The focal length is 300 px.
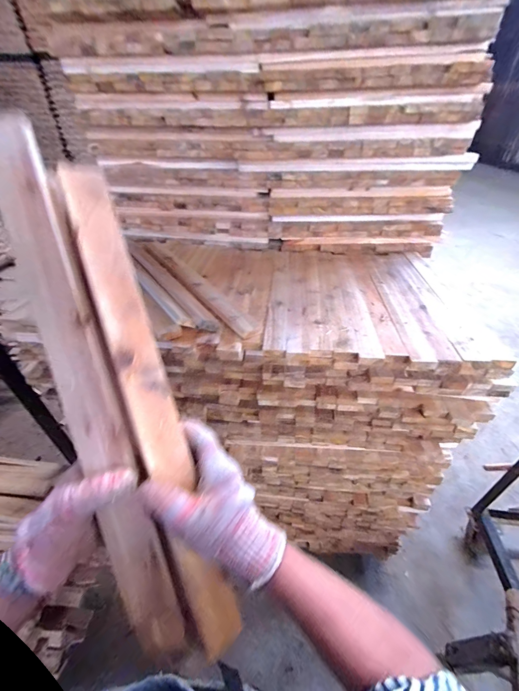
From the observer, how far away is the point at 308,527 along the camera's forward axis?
1072mm

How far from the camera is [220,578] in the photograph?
1.018 feet

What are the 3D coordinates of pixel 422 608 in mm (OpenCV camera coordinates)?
(626, 1010, 1145)

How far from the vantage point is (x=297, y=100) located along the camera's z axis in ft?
2.451

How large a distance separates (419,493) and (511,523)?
922 millimetres

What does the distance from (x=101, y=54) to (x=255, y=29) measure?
0.399 meters

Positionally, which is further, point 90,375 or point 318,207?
point 318,207

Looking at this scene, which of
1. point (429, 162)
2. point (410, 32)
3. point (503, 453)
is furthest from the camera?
point (503, 453)

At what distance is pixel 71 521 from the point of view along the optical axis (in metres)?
0.267

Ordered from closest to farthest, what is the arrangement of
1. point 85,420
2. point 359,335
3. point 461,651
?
1. point 85,420
2. point 359,335
3. point 461,651

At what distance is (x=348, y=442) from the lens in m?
0.725

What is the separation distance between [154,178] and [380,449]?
3.174 ft

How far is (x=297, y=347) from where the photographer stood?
0.534 metres

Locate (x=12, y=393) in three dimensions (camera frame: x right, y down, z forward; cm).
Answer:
(-171.4, 33.6, 206.4)

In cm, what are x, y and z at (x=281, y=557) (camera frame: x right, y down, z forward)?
(2.1, 20.4, 28.6)

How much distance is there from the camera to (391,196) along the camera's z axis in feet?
2.687

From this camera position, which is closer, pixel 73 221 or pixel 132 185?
pixel 73 221

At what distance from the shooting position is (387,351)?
512 millimetres

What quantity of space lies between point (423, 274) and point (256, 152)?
1.792 feet

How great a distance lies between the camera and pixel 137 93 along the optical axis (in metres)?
0.783

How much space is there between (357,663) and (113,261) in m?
0.430

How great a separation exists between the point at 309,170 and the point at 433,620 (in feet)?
5.304

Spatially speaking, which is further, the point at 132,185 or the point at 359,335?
the point at 132,185
